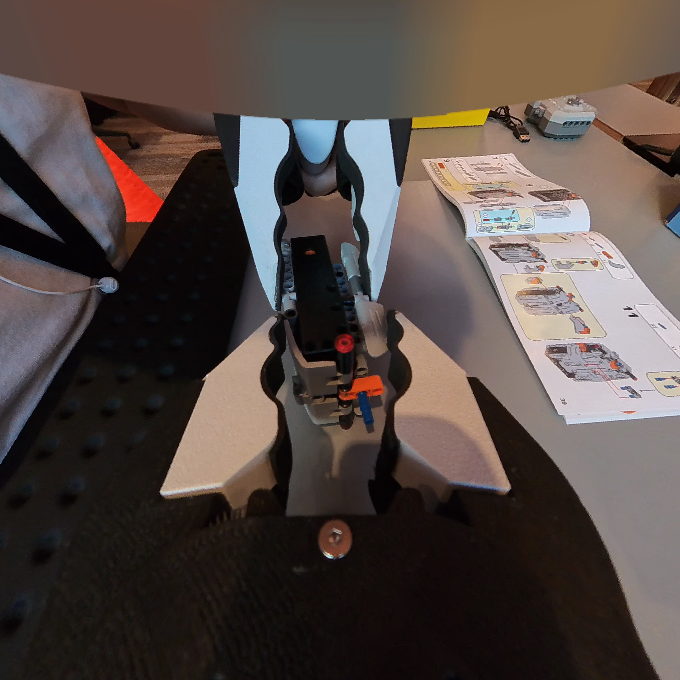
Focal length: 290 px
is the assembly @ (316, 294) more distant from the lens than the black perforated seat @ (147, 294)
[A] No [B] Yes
[A]
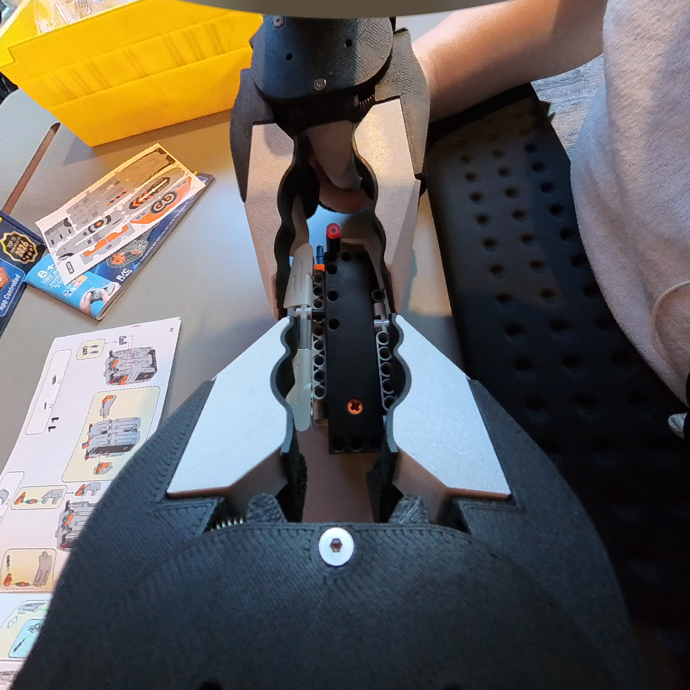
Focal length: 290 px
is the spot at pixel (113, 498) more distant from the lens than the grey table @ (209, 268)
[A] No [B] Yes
[A]
